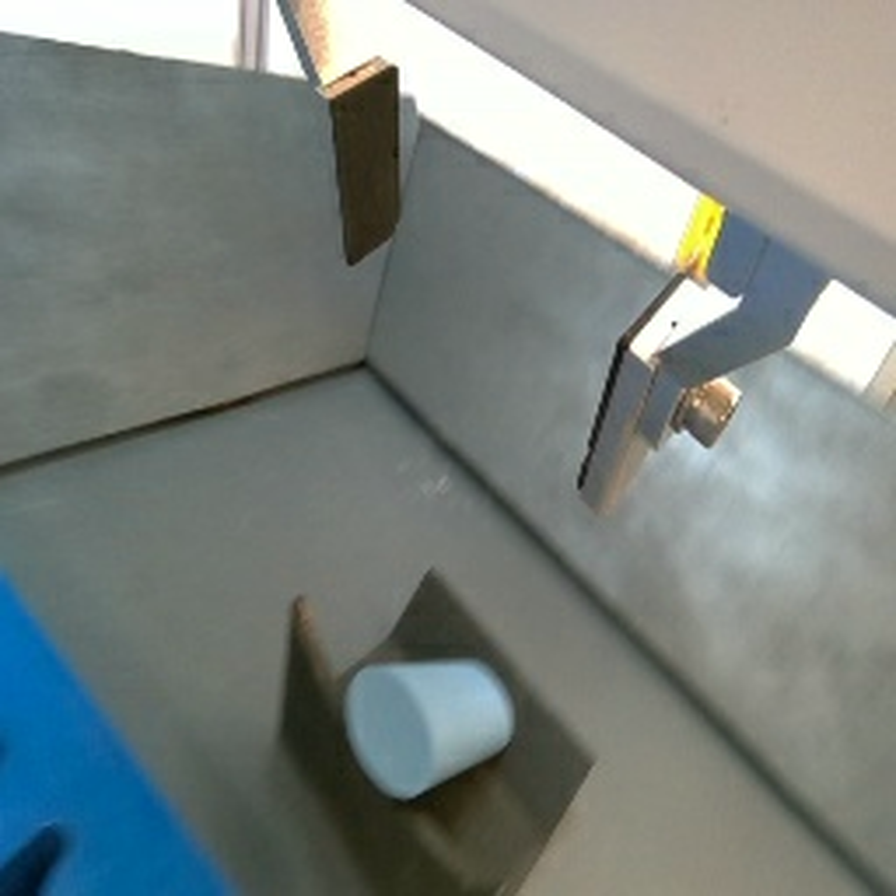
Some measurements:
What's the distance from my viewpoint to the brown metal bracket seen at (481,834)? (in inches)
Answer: 10.5 inches.
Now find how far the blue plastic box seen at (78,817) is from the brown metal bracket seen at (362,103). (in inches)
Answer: 7.8 inches.
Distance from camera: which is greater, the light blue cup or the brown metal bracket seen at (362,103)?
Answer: The light blue cup.
